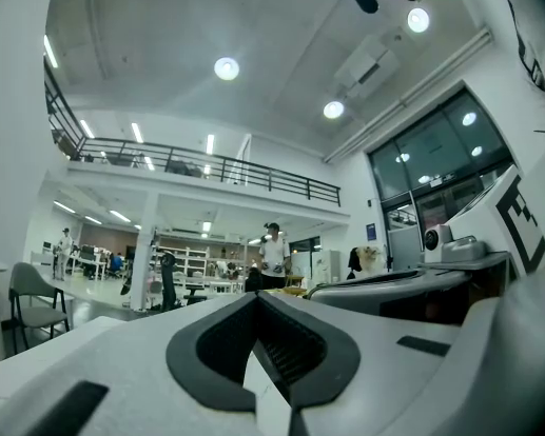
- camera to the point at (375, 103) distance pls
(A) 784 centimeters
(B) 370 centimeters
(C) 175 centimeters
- B
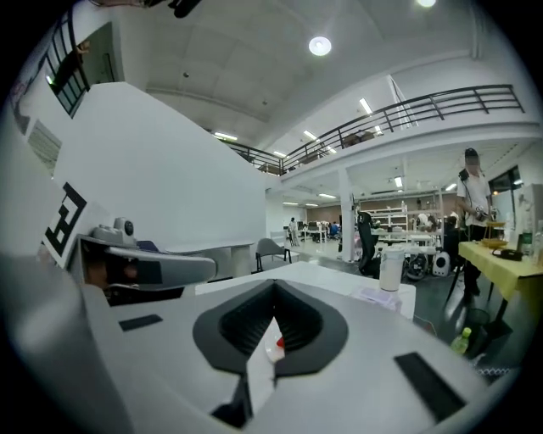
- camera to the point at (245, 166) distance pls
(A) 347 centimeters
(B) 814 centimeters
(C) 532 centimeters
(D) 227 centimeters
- D
